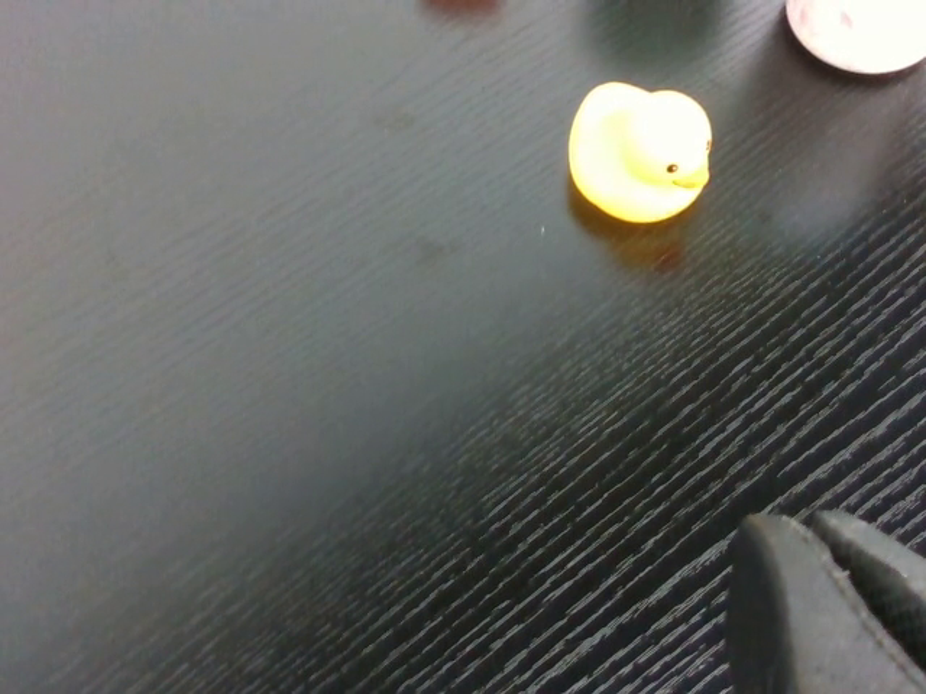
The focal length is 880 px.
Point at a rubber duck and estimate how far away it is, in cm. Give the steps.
Position in the image: (638, 149)
Opposite edges: (629, 221), (648, 91)
Apparent size = √((648 - 629)² + (221 - 91)²) = 131 px
Real size ≈ 4.4 cm
Distance from the camera = focal length × real size / apparent size = 880 × 4.4 / 131 = 29.6 cm
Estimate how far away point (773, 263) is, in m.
0.302
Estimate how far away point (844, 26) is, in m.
0.309
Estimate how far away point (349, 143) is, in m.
0.338
